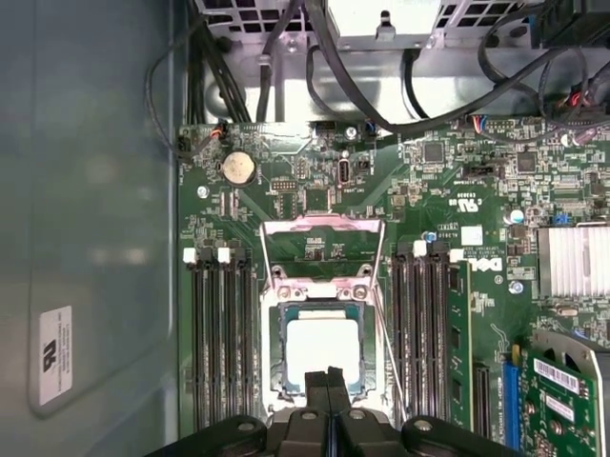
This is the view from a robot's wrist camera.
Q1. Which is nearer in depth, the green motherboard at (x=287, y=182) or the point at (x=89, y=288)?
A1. point at (x=89, y=288)

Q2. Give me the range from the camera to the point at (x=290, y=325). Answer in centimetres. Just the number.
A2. 23

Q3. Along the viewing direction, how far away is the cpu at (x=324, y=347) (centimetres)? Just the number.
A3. 23

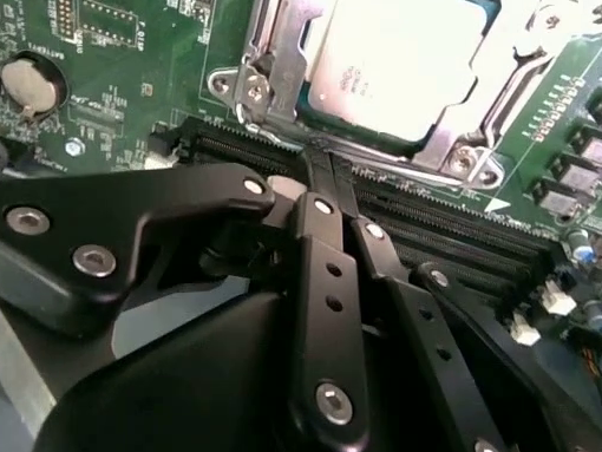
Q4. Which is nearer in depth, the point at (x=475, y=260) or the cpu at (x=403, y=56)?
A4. cpu at (x=403, y=56)

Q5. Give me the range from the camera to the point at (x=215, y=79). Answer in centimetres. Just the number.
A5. 15

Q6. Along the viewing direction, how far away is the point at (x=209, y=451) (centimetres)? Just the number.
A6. 6

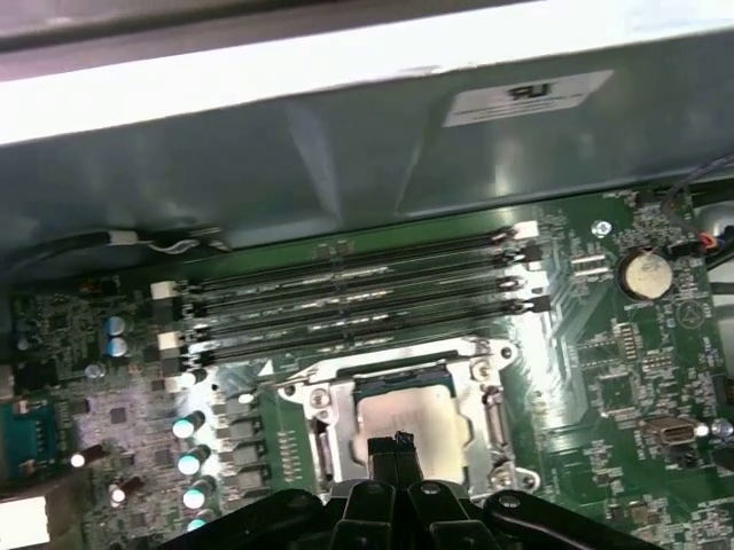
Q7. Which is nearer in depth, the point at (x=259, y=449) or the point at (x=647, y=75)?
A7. point at (x=647, y=75)

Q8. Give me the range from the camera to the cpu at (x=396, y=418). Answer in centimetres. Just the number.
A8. 19

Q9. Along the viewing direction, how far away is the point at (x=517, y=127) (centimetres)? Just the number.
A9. 11

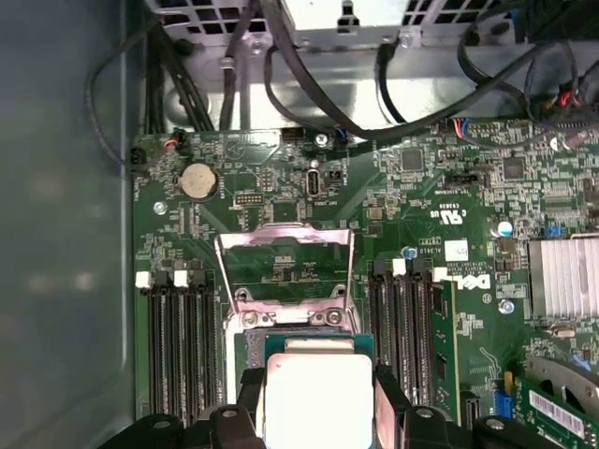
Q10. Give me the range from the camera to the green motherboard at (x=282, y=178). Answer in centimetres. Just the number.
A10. 21

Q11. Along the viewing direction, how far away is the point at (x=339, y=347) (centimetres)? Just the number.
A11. 15

